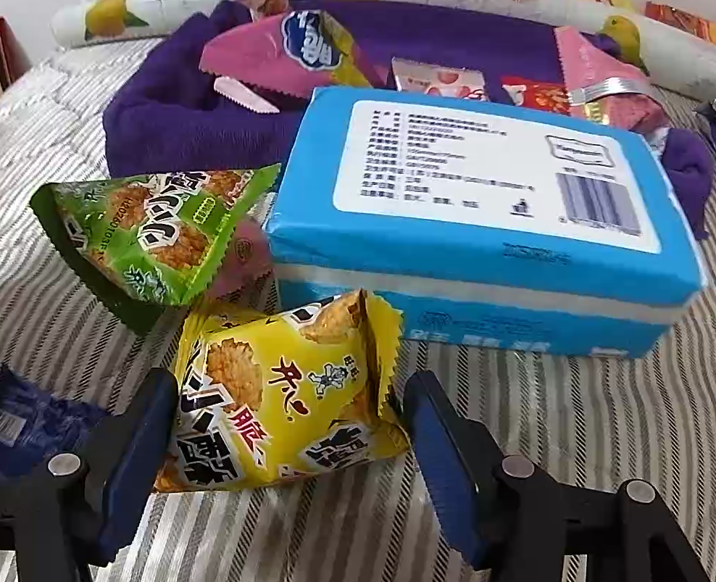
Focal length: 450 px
[INFO] measured depth of the green snack bag at column 156, row 233: 12.7 cm
[INFO] the yellow snack bag at column 282, row 400/the blue tissue pack at column 486, row 198 closer to camera: the yellow snack bag
[INFO] estimated depth of the small dark blue packet at column 29, row 422: 12.5 cm
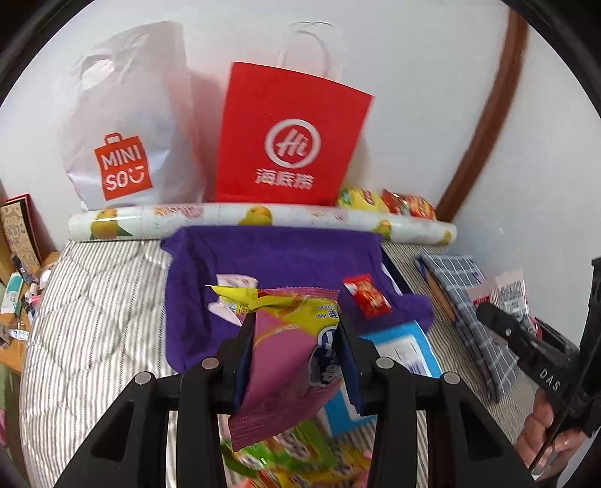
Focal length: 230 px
[INFO] measured depth of the red paper bag at column 289, row 135: 31.5 cm
[INFO] the point at column 204, row 131/the point at column 139, row 276 closer to camera: the point at column 139, row 276
[INFO] estimated depth of the blue box at column 409, row 357: 21.2 cm
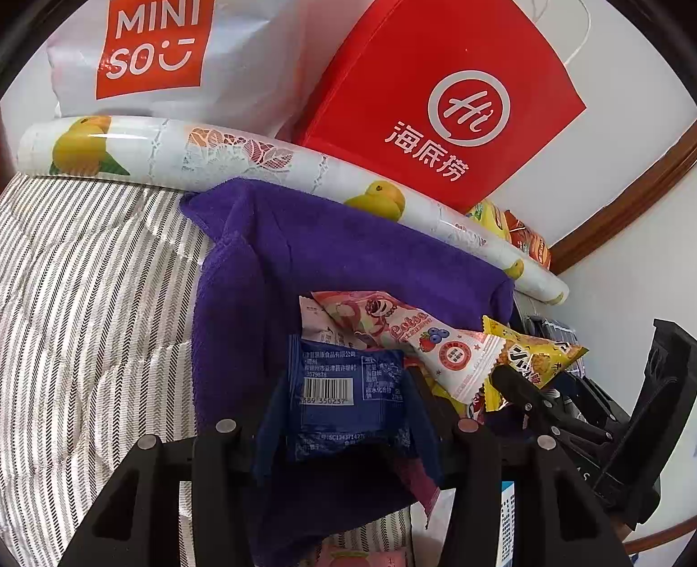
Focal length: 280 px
[INFO] measured depth of the red Haidilao paper bag at column 449, row 106: 19.9 cm
[INFO] the point at column 387, row 73/the pink Lotso packet at column 422, row 338 closer to camera: the pink Lotso packet at column 422, row 338
[INFO] estimated depth of the blue snack packet at column 348, row 397: 10.7 cm
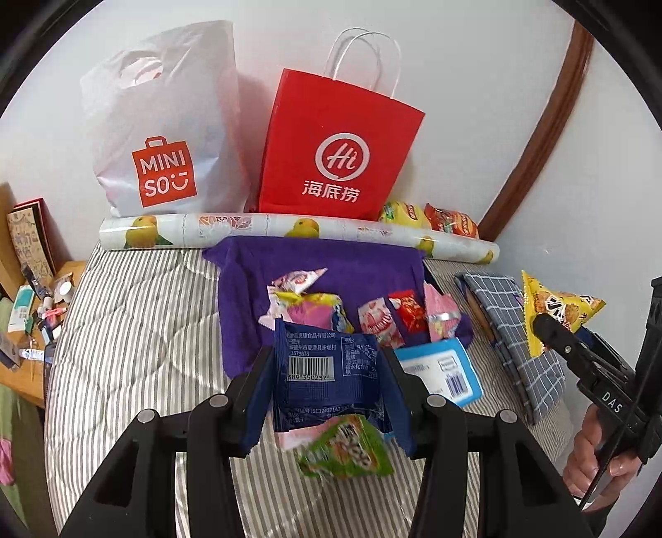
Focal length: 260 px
[INFO] measured depth of the dark blue snack packet at column 327, row 373: 11.1 cm
[INFO] the striped bed at column 136, row 331/the red paper bag at column 334, row 153 closer to camera: the striped bed
[INFO] estimated depth of the white MINISO bag at column 165, row 133: 22.6 cm
